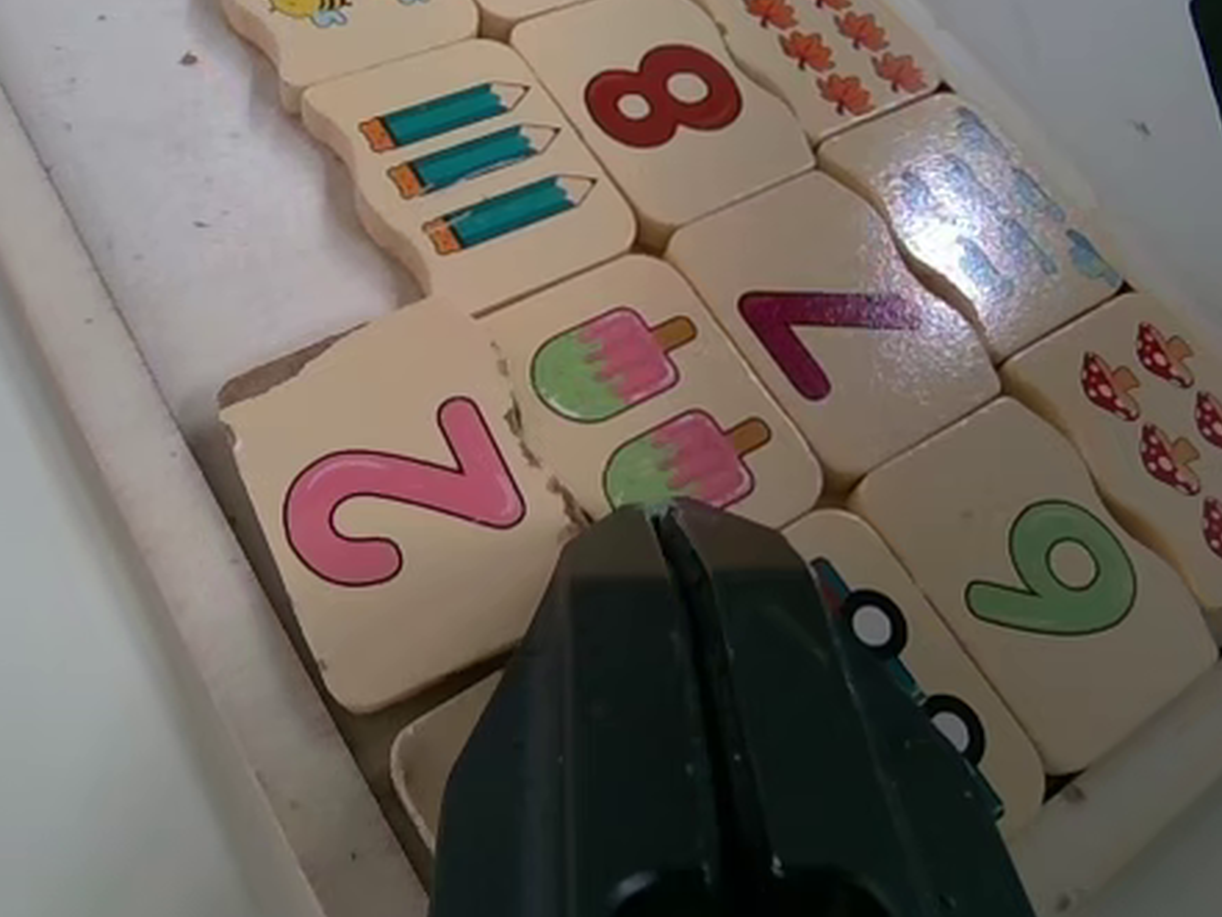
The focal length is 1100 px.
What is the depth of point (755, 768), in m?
0.06
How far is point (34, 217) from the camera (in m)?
0.12
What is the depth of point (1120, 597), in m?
0.12
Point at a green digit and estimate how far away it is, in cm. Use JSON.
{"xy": [1040, 608], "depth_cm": 11.4}
